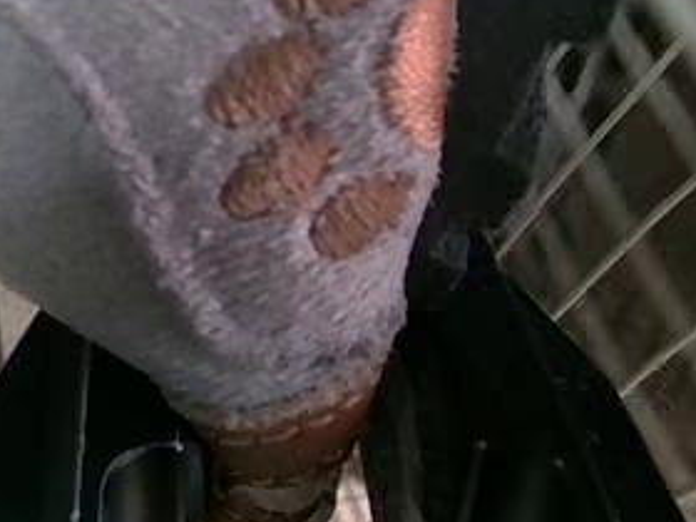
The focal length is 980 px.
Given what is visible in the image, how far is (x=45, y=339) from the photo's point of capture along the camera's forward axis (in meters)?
0.068

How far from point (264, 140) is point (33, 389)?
0.085ft

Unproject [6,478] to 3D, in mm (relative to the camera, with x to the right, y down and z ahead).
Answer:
(-22, 14, 60)

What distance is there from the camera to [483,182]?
6.5cm

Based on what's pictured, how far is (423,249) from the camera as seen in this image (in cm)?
6.7

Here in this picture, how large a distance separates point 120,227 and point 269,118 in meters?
0.011

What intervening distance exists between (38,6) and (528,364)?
4.2cm

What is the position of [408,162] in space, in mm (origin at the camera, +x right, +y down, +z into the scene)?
(3, -6, 58)

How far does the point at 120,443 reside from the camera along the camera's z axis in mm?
63

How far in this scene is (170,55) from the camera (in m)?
0.051

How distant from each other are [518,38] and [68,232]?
0.030 m

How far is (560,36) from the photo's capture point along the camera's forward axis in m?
0.063

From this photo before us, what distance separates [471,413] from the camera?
2.64 inches

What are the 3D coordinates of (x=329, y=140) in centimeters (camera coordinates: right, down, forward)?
(-0.1, -0.7, 5.6)

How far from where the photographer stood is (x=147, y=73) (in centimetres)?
5.1

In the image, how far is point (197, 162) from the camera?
54 mm

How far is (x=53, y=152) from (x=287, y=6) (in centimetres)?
1.5
